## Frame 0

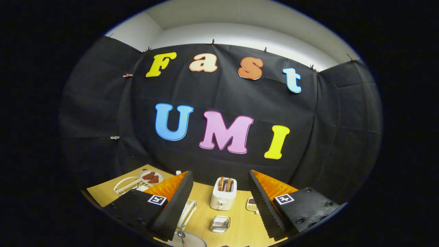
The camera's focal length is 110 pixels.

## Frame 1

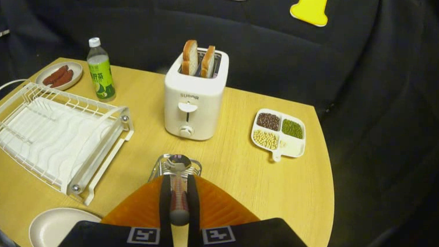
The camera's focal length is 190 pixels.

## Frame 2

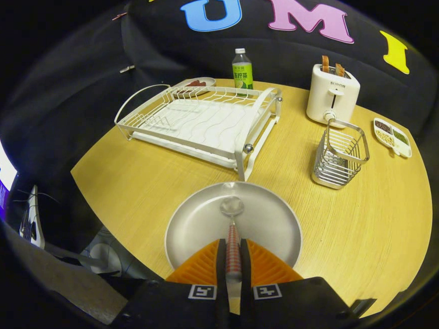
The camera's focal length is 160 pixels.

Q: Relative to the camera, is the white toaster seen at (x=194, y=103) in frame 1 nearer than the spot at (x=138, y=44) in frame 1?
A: Yes
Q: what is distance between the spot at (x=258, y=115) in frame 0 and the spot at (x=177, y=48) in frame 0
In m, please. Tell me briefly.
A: It's about 1.046m.
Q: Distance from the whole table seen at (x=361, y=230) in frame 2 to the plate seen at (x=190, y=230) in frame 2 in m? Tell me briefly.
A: roughly 0.273m
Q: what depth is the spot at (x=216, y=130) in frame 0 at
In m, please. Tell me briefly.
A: I'd say 0.783m.
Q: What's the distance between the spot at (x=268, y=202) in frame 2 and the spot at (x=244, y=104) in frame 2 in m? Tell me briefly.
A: About 0.366m.
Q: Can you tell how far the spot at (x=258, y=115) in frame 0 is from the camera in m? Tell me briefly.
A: I'd say 0.762m.
